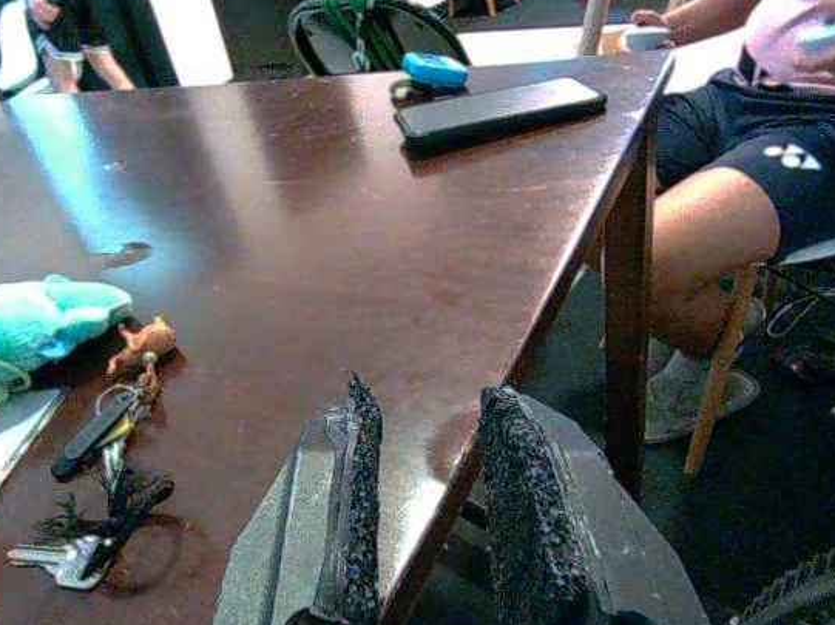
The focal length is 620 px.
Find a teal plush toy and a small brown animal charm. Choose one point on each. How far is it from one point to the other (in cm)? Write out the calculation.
Teal plush toy: at (0, 331), depth ~ 29.9 cm
Small brown animal charm: at (155, 338), depth ~ 30.8 cm
Difference across the image ~ 7.1 cm
Depth difference = 30.8 - 29.9 = 0.9 cm
Distance = sqrt(difference across the image**2 + depth difference**2) = sqrt(7.1**2 + 0.9**2) = 7.2 cm
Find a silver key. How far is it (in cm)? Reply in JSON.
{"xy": [62, 560], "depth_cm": 21.7}
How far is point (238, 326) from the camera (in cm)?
32.6
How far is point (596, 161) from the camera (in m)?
0.40
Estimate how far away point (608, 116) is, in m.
0.46
